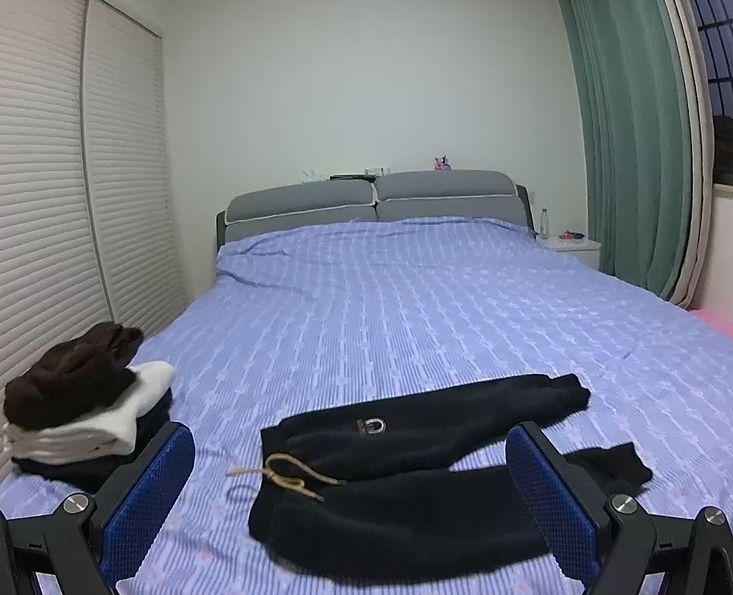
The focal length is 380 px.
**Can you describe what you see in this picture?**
A pair of black drawstring pants is laid out on a large bed with a blue-purple cover, with a stack of folded fabric items to the left and a gripper's two fingers in the foreground.

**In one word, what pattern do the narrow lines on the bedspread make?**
Striped

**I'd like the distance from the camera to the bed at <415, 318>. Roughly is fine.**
~3 ft

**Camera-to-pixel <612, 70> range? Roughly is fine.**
~5 ft

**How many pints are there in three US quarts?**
There are six pints in three US quarts.

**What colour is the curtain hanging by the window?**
The curtain is green, with a beige edge beside it.

